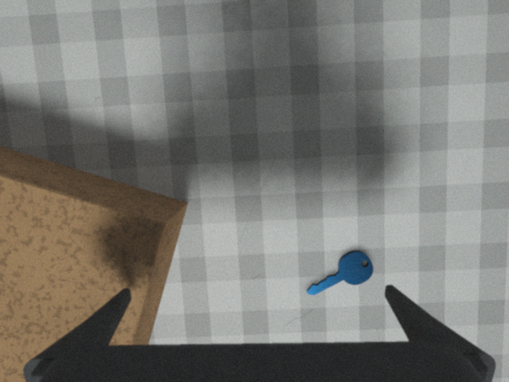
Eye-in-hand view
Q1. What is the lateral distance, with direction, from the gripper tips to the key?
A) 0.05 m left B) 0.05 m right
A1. B) 0.05 m right

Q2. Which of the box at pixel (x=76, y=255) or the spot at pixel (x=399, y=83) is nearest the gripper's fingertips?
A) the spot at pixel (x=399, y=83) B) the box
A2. B) the box

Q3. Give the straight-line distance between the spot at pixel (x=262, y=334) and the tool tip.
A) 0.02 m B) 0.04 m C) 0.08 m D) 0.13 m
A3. C) 0.08 m

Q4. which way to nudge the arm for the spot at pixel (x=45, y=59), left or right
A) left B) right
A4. A) left

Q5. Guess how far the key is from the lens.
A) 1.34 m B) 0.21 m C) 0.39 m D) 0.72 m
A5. B) 0.21 m

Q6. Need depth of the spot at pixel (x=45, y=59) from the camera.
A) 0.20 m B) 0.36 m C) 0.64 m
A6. A) 0.20 m

